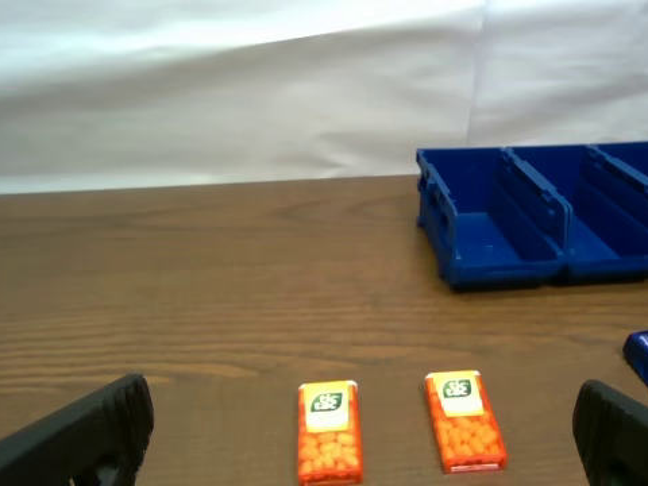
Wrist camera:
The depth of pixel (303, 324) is 37 cm.
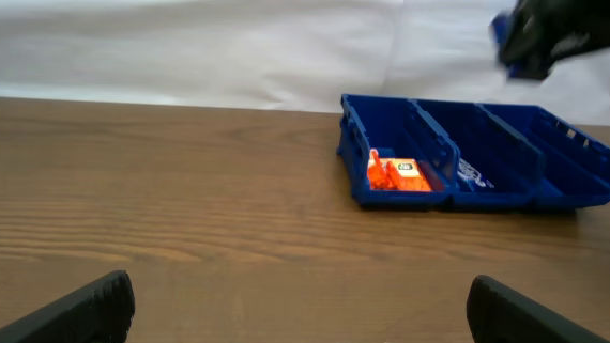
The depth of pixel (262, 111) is 60 cm.
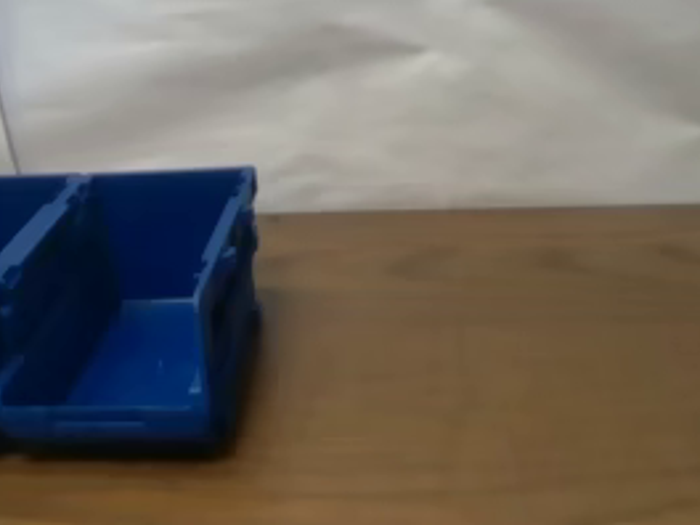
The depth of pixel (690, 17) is 54 cm.
